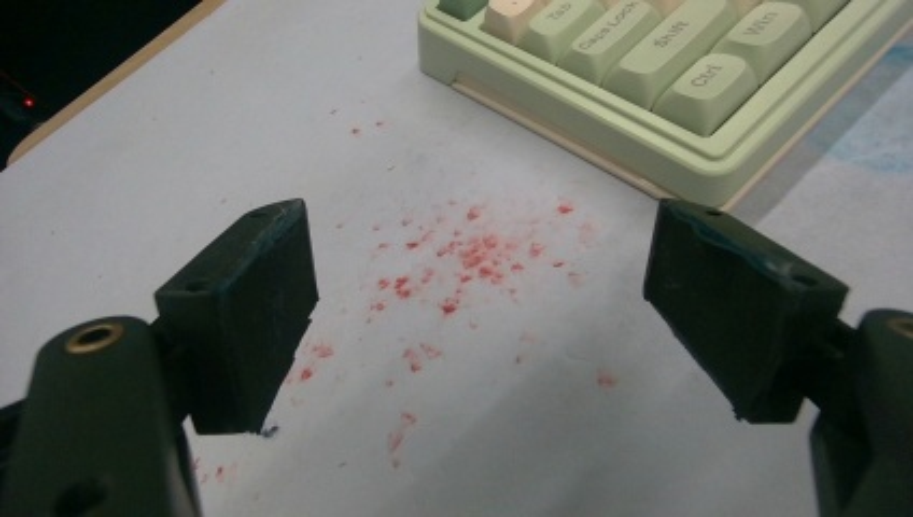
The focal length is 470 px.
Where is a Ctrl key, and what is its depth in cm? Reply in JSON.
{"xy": [718, 82], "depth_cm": 12.5}
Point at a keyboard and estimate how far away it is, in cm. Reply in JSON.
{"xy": [679, 89], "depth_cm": 12.8}
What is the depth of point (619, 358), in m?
0.13
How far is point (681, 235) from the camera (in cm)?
9.2
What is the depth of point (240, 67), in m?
0.29
